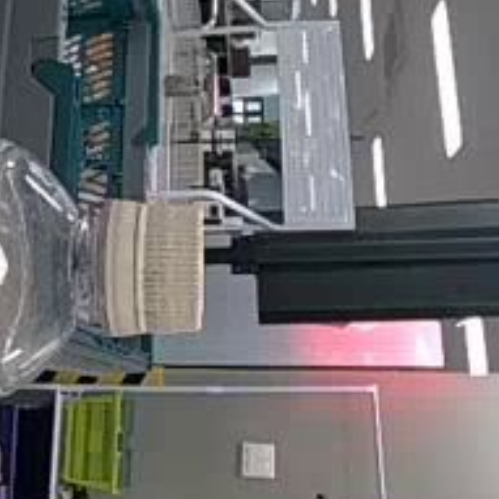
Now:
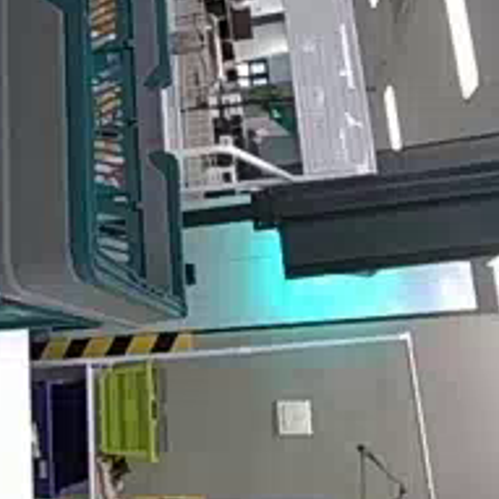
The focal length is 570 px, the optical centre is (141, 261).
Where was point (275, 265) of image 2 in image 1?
[250, 308]
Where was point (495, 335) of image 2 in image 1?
[461, 395]
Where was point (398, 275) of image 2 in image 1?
[370, 328]
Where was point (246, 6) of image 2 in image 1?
[246, 46]
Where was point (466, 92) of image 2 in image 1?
[450, 151]
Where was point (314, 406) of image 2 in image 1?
[278, 450]
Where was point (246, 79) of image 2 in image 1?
[241, 116]
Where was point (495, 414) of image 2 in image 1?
[454, 472]
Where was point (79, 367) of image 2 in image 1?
[48, 392]
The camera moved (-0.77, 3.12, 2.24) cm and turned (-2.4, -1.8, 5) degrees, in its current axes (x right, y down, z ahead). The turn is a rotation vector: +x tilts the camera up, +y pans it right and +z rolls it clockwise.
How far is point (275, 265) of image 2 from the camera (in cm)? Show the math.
Same point in image 1: (250, 308)
Lens distortion: small
With the camera's turn undone = (250, 308) rotated by (2.4, 1.8, -5) degrees = (271, 274)
Shift in y = 274 - 265 = 9 px, too small to triangulate
Depth ~ 228.5 cm
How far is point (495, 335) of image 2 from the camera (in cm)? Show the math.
Same point in image 1: (461, 395)
Lens distortion: small
With the camera's turn undone = (461, 395) rotated by (2.4, 1.8, -5) degrees = (492, 343)
Shift in y = 343 - 335 = 8 px, too small to triangulate
Depth ~ 203.2 cm
